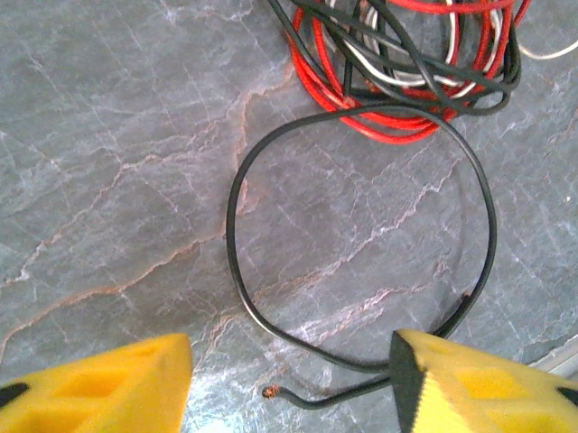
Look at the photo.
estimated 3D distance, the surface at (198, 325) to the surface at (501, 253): 15.5 centimetres
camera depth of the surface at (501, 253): 18.3 centimetres
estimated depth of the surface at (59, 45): 12.3 centimetres
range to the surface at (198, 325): 13.4 centimetres
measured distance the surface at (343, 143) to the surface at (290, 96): 3.1 centimetres
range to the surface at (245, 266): 14.1 centimetres
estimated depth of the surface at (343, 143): 15.6 centimetres
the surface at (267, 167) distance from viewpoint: 14.5 centimetres
